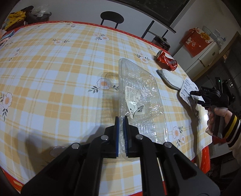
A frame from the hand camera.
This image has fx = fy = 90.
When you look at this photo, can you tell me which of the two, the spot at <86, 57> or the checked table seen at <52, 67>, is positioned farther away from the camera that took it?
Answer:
The spot at <86, 57> is the farther one.
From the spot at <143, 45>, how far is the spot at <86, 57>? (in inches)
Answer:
roughly 13.2 in
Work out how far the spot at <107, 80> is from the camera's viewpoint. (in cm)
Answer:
20.7 cm, roughly.
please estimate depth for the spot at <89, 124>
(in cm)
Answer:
Roughly 14.5 cm from the viewpoint.
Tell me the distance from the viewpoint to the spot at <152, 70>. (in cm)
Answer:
Looks like 31.3 cm.
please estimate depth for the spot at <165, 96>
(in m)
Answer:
Depth: 0.265 m.
